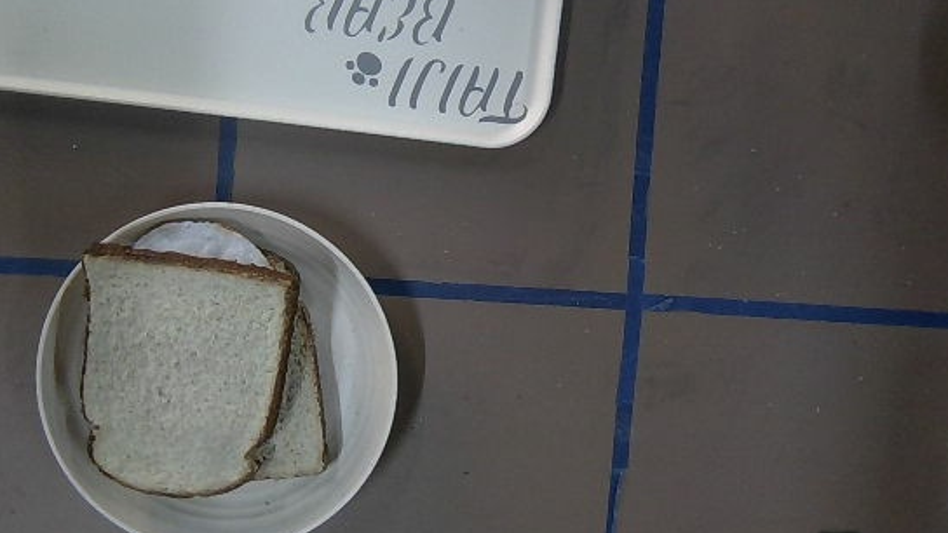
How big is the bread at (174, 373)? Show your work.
True size ≈ 10.6 cm
Opposite edges: (85, 363), (282, 387)
Size in pixels = √((282 - 85)² + (387 - 363)²) = 198 px
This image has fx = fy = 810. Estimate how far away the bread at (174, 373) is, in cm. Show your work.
Distance = focal length × true size / size in pixels = 810 × 10.6 / 198 = 43.4 cm
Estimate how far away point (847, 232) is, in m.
0.485
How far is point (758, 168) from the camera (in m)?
0.481
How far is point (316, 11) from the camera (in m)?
0.465
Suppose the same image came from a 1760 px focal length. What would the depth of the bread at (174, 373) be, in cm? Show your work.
Distance = focal length × true size / size in pixels = 1760 × 10.6 / 198 = 94.2 cm
